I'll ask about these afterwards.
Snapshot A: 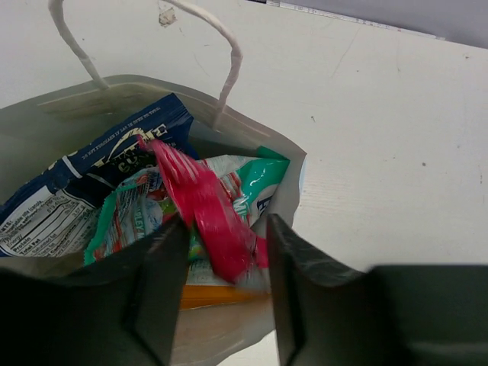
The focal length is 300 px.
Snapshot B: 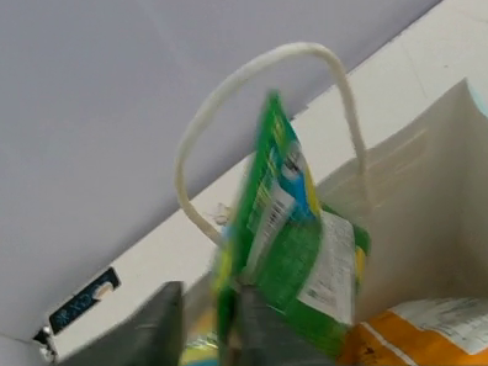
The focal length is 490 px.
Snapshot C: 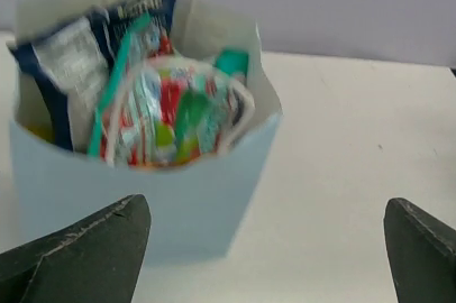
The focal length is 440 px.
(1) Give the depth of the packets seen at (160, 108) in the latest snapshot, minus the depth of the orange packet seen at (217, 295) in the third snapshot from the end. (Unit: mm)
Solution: 132
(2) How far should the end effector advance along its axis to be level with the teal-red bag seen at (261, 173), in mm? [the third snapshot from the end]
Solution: 71
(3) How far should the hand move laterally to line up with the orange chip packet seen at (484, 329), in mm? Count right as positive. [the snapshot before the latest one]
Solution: 129
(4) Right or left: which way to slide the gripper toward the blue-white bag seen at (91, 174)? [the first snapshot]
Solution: left
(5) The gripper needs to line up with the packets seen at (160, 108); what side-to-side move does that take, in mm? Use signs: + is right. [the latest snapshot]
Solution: -93
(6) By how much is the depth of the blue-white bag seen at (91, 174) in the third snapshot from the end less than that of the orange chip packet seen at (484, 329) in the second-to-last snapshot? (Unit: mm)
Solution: 69
